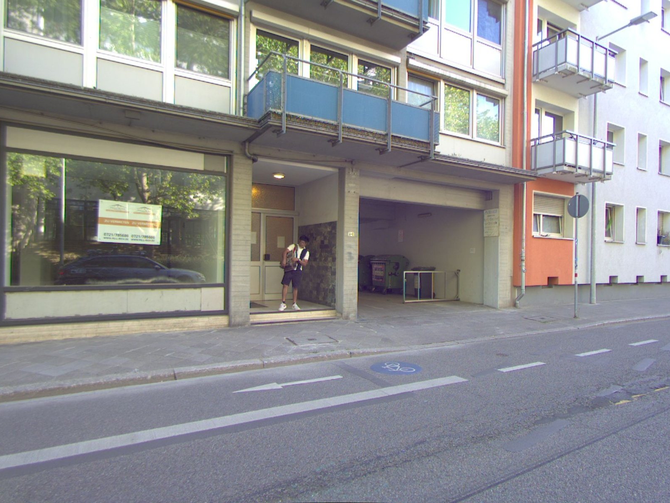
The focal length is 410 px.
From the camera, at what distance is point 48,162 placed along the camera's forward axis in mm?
7547

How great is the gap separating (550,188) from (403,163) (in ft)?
19.6

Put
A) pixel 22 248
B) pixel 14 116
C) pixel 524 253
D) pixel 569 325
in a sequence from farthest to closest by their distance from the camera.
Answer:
pixel 524 253 > pixel 22 248 > pixel 569 325 > pixel 14 116

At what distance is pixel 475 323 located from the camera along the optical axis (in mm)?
9254

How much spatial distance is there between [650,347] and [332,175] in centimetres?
708

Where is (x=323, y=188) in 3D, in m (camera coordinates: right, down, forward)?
(-0.27, -1.50, 10.20)

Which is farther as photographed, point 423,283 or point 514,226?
point 423,283

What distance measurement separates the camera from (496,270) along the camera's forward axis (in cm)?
1204

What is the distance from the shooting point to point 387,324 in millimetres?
8760

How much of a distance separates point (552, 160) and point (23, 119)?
12.2m

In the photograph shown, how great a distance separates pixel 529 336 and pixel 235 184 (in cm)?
655

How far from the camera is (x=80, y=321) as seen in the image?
7.01 m

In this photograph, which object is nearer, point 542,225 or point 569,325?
point 569,325

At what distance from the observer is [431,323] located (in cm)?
904

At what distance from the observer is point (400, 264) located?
604 inches

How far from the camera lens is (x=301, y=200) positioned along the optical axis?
11301 mm

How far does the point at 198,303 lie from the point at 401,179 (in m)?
6.01

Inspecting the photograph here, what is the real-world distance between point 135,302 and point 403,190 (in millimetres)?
6923

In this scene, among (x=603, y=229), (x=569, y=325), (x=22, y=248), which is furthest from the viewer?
(x=603, y=229)

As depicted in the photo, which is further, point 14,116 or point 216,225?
point 216,225

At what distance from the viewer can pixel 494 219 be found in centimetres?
1209

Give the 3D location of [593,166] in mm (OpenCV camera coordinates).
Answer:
(7791, -2463, 12276)

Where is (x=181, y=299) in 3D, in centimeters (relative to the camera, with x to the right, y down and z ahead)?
(-291, 87, 787)
